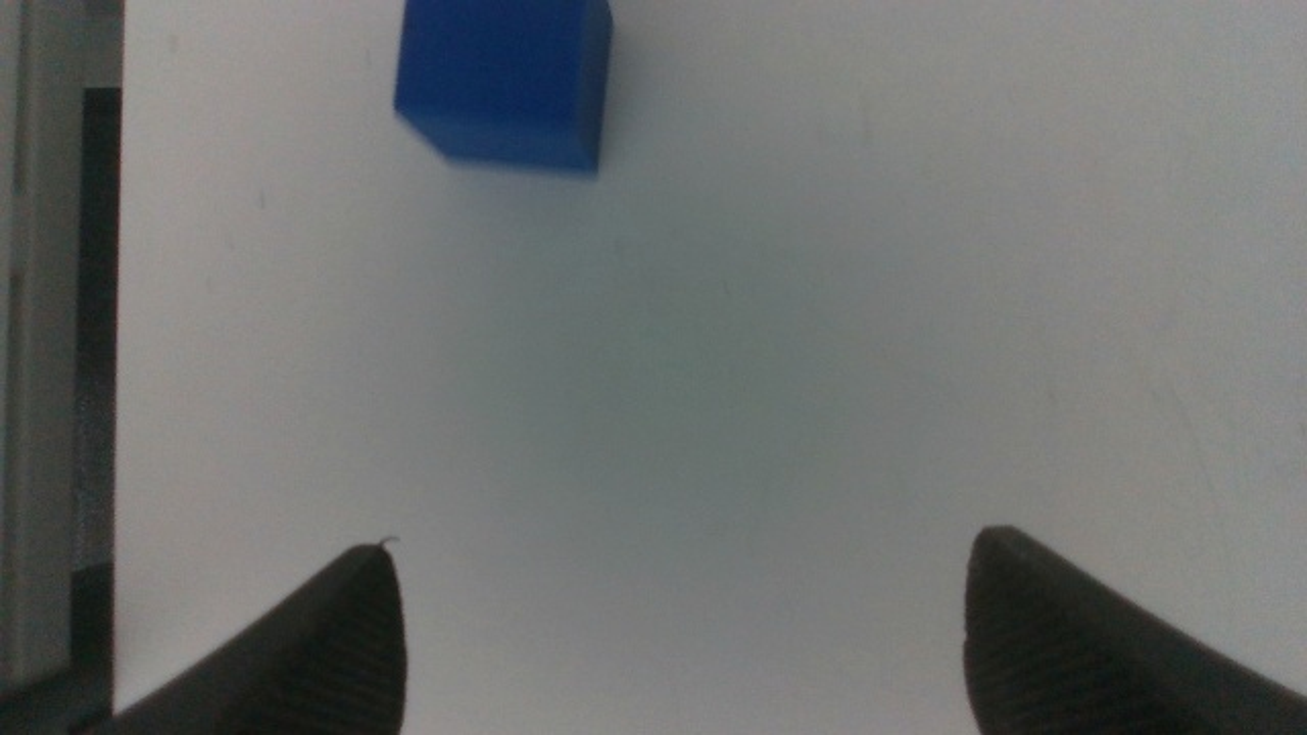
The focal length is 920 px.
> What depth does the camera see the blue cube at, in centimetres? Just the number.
24.6
